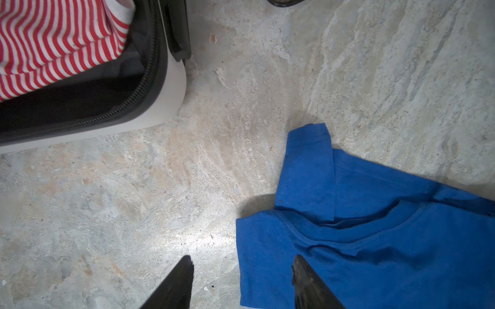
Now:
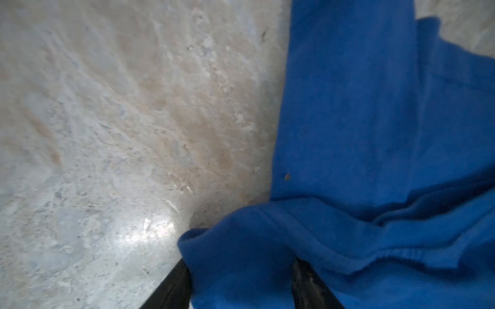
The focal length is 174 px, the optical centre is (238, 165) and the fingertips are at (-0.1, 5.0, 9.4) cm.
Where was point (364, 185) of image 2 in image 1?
[313, 210]
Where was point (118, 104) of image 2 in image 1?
[215, 167]
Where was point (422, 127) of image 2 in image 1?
[338, 189]
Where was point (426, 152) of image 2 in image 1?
[341, 200]
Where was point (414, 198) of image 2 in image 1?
[338, 221]
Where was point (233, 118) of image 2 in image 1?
[256, 176]
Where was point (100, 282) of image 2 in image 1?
[192, 237]
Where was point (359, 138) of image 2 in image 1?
[309, 191]
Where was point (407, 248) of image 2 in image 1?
[333, 241]
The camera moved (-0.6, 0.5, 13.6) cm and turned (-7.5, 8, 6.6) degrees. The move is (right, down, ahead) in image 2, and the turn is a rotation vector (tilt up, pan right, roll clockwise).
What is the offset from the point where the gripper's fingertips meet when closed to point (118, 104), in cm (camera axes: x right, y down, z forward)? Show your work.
Match in image 1: (215, 167)
Lens distortion: small
Without the rotation = (215, 167) rotated by (7.5, -8, -6.6) degrees = (189, 148)
Parallax in x = 189 - 118 = 71 px
Pixels from centre = 189 - 238 = -49 px
Depth = (focal length × move right - pixels from centre × move ahead) / parallax = (174 × (-0.6) - (-49) × 13.6) / 71 = (-104.4 - (-666.4)) / 71 = 562 / 71 = 7.9 cm
Right of the camera ≈ -5.5 cm
Down from the camera ≈ -2.6 cm
From the fingertips = (right, down, depth) - fingertips = (-5.5, -2.6, 7.9) - (-0.1, 5.0, 9.4) = (-5.4, -7.6, -1.5) cm
Between the fingers? no
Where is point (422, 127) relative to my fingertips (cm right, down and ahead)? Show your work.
Match in image 1: (338, 189)
Lens distortion: small
Without the rotation = (338, 189) rotated by (7.5, -8, -6.6) degrees = (308, 156)
Parallax in x = 308 - 422 = -114 px
Pixels from centre = 308 - 238 = 70 px
Depth = (focal length × move right - pixels from centre × move ahead) / parallax = (174 × (-0.6) - 70 × 13.6) / (-114) = (-104.4 - 952) / (-114) = -1056.4 / (-114) = 9.3 cm
Right of the camera = (x - centre x) × depth / focal length = (422 - 238) × 9.3 / 174 = 9.8 cm
Down from the camera = (y - centre y) × depth / focal length = (127 - 165) × 9.3 / 174 = -2.0 cm
From the fingertips = (right, down, depth) - fingertips = (9.8, -2.0, 9.3) - (-0.1, 5.0, 9.4) = (9.9, -7.0, -0.1) cm
Between the fingers? no
